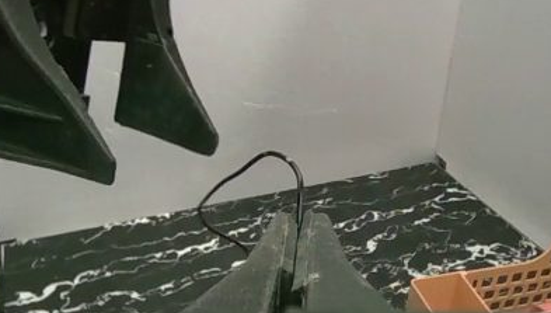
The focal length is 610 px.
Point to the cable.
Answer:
(227, 180)

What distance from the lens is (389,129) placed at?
105.7 centimetres

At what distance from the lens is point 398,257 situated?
837mm

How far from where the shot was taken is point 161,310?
74.1 centimetres

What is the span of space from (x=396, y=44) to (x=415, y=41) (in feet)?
0.121

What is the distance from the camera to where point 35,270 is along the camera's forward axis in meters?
0.804

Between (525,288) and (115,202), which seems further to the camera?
(115,202)

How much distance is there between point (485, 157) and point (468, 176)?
0.056 metres

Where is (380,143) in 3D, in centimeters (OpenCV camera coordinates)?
(18.8, -2.2, 106.6)

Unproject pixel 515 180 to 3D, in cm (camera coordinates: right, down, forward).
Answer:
(38.1, 3.8, 93.1)

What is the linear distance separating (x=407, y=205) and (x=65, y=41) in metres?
0.693

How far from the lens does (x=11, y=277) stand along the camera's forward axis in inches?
31.21

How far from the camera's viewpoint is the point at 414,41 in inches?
39.01

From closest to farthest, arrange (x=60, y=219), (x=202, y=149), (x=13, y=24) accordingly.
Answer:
(x=13, y=24) < (x=202, y=149) < (x=60, y=219)

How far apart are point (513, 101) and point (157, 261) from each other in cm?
57.6

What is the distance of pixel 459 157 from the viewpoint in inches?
41.38

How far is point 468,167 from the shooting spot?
3.395 feet

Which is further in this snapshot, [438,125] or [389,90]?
[438,125]
